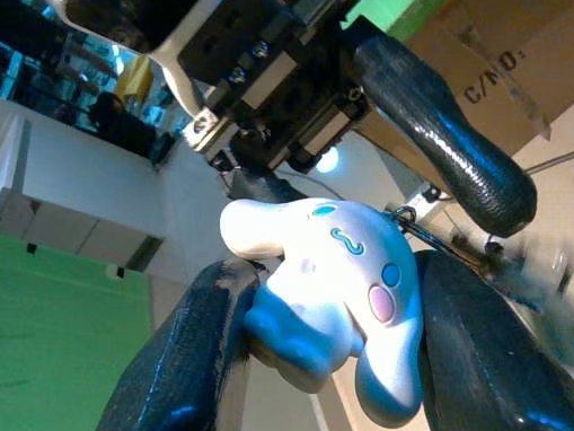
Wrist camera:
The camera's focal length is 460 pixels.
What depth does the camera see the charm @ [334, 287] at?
Somewhere near 84 mm.
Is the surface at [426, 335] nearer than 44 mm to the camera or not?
No
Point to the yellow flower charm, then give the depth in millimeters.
This image doesn't seem to have a yellow flower charm in it.
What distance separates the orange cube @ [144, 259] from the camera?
I can't see the orange cube here.
